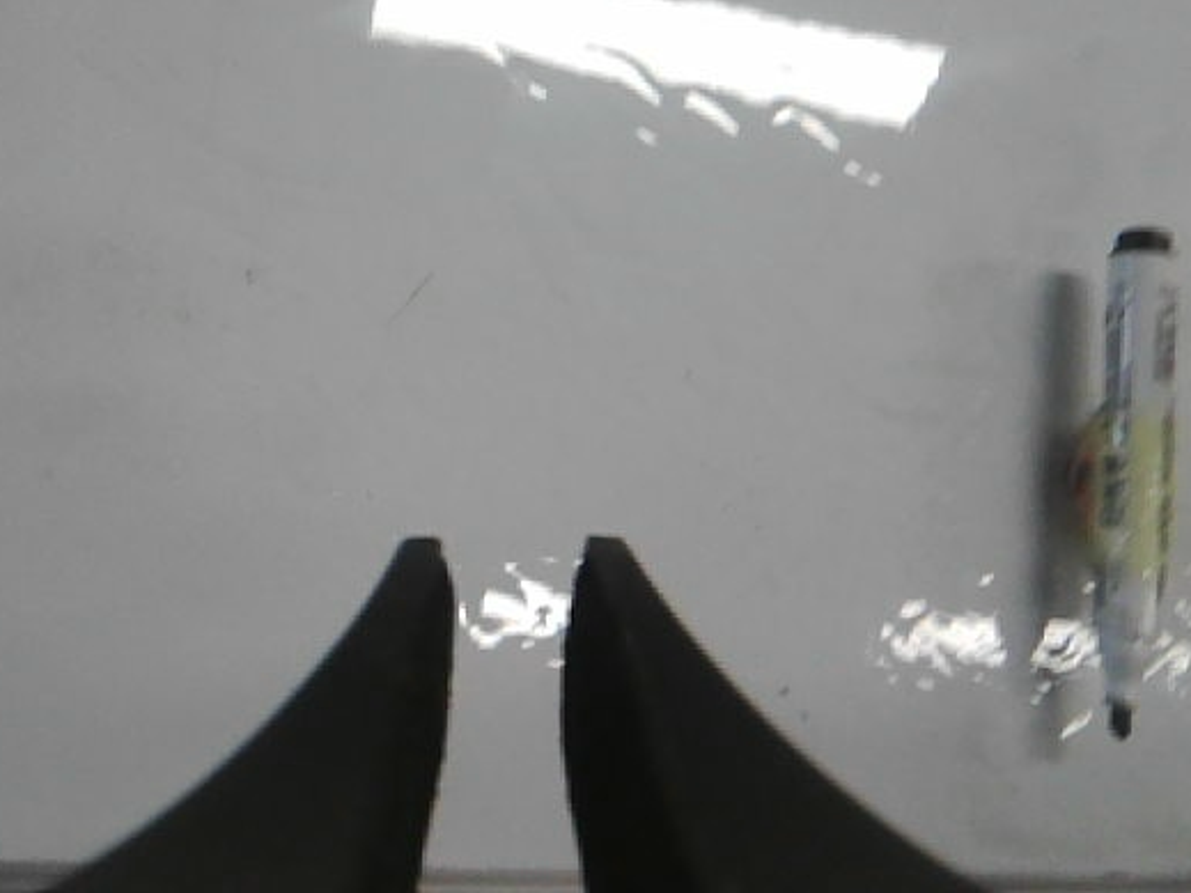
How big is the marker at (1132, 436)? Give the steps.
Actual span ≈ 13.2 cm
Opposite edges: (1125, 738), (1138, 228)
Apparent span = √((1138 - 1125)² + (738 - 228)²) = 510 px
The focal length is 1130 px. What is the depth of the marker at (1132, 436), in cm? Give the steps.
Depth = focal length × actual span / apparent span = 1130 × 13.2 / 510 = 29.2 cm
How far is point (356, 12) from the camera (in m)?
0.265
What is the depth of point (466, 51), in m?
0.271
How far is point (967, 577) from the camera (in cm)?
29.3
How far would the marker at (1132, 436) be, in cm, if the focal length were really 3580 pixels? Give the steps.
Depth = focal length × actual span / apparent span = 3580 × 13.2 / 510 = 92.7 cm
